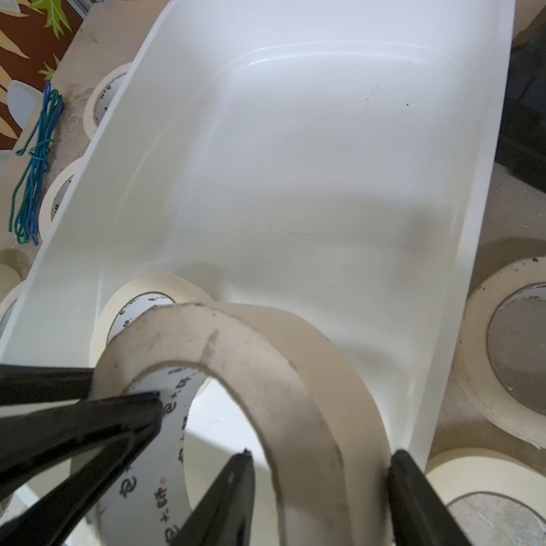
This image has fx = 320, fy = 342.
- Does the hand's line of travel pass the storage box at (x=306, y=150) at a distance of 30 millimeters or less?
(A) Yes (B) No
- (B)
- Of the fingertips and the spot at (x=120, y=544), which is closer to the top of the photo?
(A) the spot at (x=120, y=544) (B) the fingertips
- (B)
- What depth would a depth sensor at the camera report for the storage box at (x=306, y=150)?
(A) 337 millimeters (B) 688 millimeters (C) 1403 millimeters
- (A)
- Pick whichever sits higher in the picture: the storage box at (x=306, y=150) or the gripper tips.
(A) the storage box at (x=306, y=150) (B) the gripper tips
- (A)
